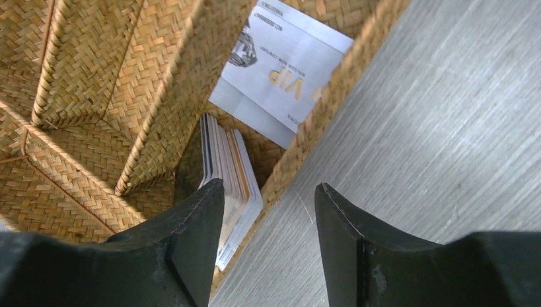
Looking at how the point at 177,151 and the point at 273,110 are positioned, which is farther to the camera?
the point at 177,151

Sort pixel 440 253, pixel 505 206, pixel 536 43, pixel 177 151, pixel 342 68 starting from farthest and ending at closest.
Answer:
pixel 177 151, pixel 505 206, pixel 536 43, pixel 342 68, pixel 440 253

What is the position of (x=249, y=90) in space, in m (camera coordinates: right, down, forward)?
(-0.015, -0.044, 0.202)

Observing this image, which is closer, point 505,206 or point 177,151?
point 505,206

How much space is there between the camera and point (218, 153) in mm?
175

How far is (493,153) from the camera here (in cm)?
16.9

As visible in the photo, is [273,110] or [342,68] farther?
[273,110]

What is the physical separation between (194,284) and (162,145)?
12.8cm

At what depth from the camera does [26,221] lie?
9.92 inches

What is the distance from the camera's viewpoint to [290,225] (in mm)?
223

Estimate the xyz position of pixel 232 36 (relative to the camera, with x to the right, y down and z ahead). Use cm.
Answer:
(-2.5, -7.9, 19.3)

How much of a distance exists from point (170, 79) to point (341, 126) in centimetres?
11.3

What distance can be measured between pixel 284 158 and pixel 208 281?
67mm

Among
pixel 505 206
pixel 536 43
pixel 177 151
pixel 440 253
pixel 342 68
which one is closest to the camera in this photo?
pixel 440 253

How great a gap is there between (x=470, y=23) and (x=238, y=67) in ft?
0.471

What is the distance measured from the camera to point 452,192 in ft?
0.593

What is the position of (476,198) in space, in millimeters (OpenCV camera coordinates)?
(131, 28, 177)

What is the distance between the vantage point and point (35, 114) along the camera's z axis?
19.9 centimetres

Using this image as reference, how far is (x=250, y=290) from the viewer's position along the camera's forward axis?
249 mm

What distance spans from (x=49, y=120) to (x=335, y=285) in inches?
9.05

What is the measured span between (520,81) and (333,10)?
115 millimetres

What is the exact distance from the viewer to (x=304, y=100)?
19.3cm

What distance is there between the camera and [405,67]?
17.5cm
